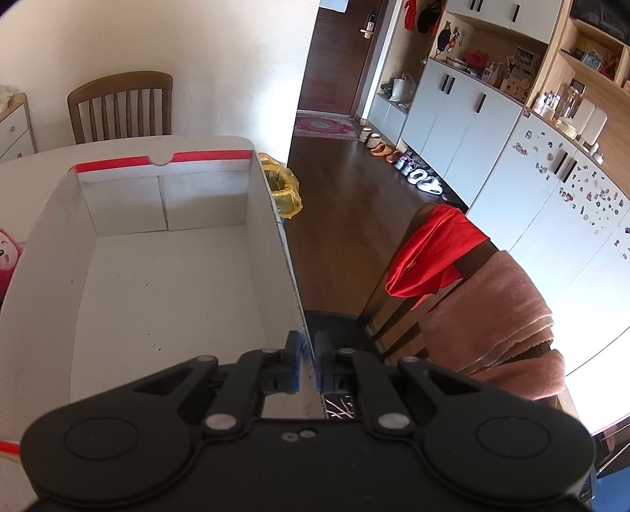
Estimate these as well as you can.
Of the spot at 209,121 and the spot at 221,342, nearest the camera position is the spot at 221,342.
Of the spot at 381,164 and the spot at 429,103, nearest the camera position is the spot at 429,103.
Of the spot at 460,242 and the spot at 240,204, nearest the camera position is the spot at 240,204.
Going straight from the spot at 240,204 to the spot at 273,161 covers 43.1 inches.
The spot at 273,161 has a depth from the camera of 52.1 inches.
